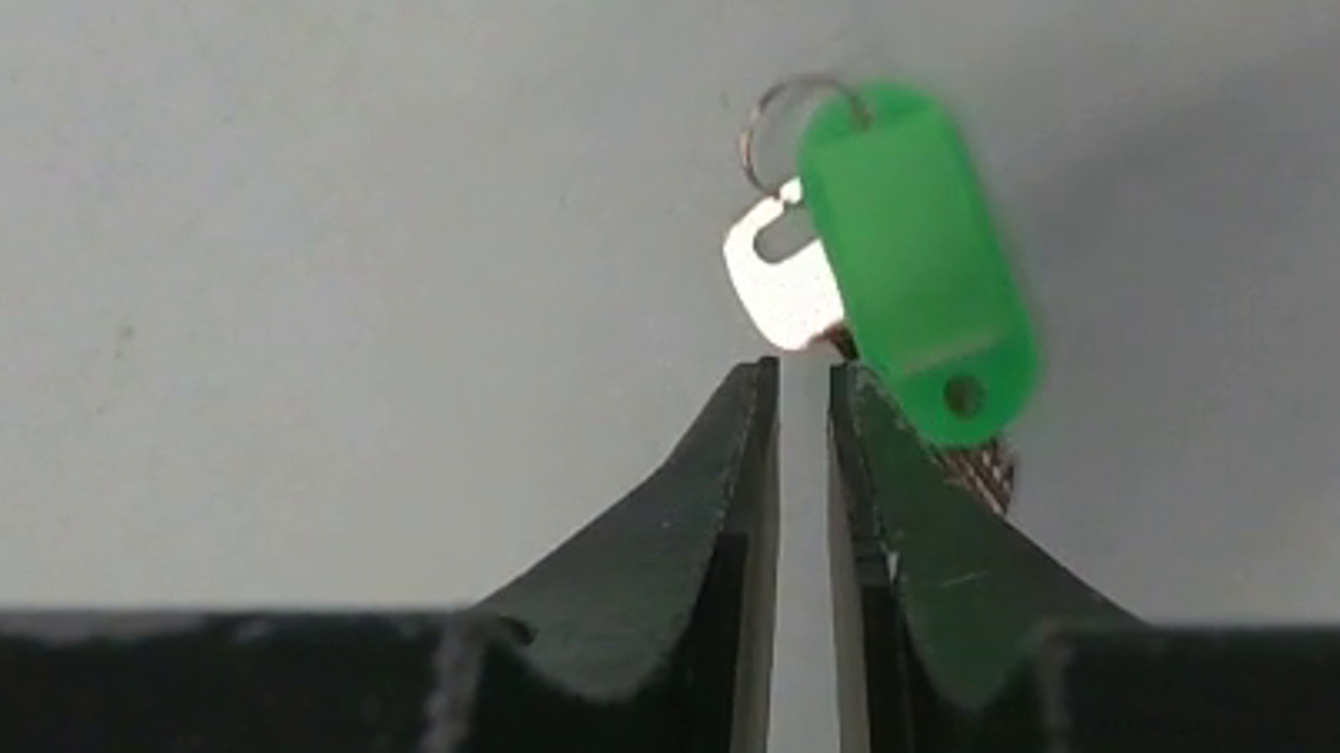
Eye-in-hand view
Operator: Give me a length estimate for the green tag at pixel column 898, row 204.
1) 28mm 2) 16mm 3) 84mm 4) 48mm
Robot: 4
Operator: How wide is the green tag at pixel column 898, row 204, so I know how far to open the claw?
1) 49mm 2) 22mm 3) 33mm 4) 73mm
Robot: 2
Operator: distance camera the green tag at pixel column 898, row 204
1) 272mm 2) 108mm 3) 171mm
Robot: 3
